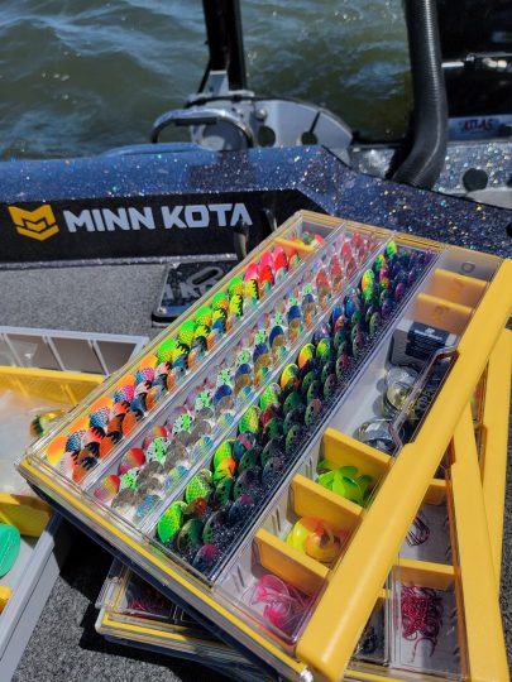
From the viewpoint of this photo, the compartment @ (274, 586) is 54.4cm away.
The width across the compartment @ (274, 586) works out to 5.7cm.
